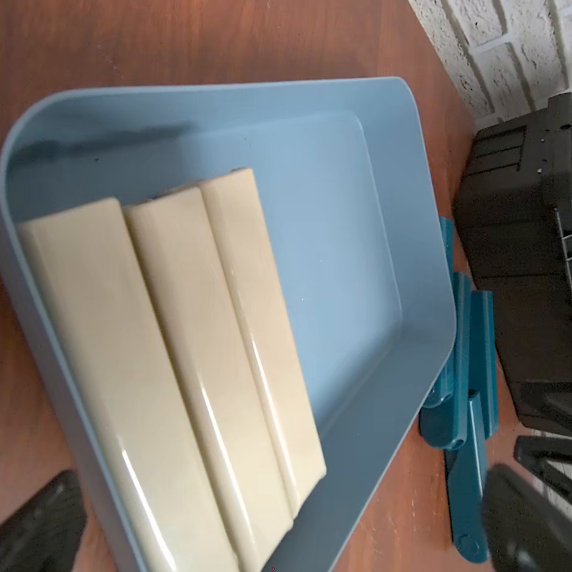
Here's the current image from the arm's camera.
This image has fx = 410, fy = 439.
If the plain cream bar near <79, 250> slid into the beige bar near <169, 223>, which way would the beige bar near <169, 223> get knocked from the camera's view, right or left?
Right

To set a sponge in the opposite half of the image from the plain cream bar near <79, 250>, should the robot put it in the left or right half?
Right

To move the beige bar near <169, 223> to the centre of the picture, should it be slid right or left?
Right

